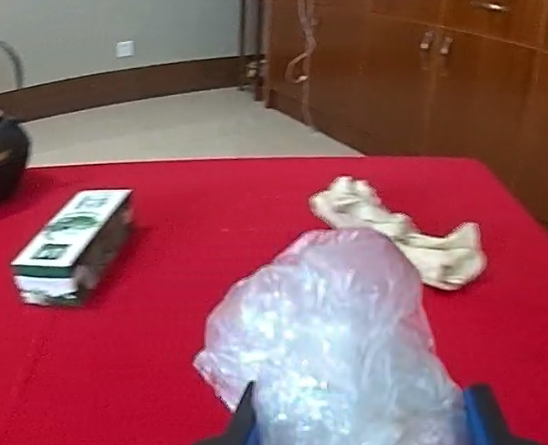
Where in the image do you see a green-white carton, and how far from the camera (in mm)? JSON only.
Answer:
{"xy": [74, 248], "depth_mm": 370}

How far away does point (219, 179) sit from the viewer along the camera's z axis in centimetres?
57.0

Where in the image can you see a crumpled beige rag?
(406, 235)

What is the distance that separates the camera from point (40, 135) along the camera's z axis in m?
2.291

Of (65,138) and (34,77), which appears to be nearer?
(65,138)

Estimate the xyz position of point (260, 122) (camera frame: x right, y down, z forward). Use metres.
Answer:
(-0.072, -0.462, 2.351)

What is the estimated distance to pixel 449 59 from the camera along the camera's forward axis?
143.9 centimetres

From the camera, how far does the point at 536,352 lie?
11.80 inches

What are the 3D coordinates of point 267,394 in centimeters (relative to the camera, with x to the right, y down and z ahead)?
(-0.2, 3.6, 10.5)

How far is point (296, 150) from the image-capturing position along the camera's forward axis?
1.991m

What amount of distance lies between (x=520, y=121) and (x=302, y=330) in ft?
4.429

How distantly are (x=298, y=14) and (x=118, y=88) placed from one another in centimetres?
111.8

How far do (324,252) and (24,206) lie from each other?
0.505 m

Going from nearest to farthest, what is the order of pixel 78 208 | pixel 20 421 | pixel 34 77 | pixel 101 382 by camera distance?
1. pixel 20 421
2. pixel 101 382
3. pixel 78 208
4. pixel 34 77

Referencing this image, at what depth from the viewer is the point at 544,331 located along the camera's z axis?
0.318 meters

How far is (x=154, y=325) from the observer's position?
344 mm

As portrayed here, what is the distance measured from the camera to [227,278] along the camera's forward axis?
1.288 ft

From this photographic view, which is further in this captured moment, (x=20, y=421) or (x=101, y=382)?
(x=101, y=382)

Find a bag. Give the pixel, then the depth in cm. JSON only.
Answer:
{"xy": [347, 408], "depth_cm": 9.6}

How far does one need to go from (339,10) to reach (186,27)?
1.144m
